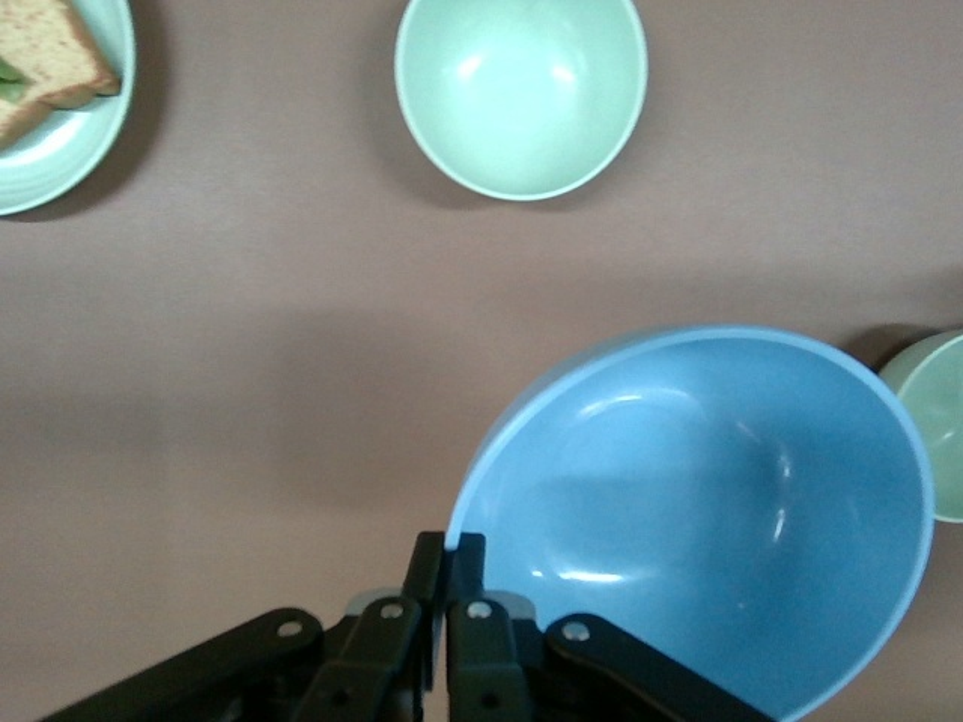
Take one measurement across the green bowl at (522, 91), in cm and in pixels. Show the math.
Actual span ≈ 13.3 cm
Edges: (399, 100), (643, 100)
Span in the image = 643 - 399 = 244 px
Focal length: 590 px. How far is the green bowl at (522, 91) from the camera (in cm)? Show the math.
Distance = focal length × actual span / span in the image = 590 × 13.3 / 244 = 32.2 cm
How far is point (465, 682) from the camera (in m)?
0.089
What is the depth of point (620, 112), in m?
0.328
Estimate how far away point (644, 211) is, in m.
0.386
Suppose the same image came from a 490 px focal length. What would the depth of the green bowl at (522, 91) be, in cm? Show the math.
Distance = focal length × actual span / span in the image = 490 × 13.3 / 244 = 26.7 cm
